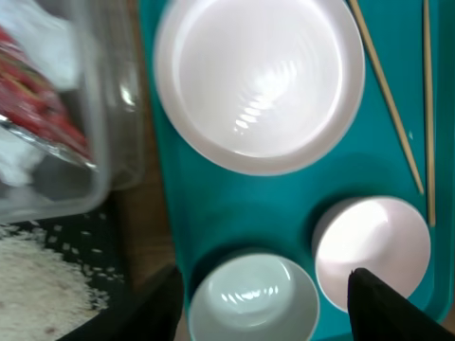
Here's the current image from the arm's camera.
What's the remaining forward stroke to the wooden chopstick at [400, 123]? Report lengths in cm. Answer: 24
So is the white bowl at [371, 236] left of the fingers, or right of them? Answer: right
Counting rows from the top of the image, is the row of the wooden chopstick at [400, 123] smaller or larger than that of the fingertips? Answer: smaller
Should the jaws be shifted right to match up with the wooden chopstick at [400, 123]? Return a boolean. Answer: true
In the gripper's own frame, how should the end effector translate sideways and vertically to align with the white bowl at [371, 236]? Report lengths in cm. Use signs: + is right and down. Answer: (11, 14)
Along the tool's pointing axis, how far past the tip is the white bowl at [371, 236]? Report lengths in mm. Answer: 202
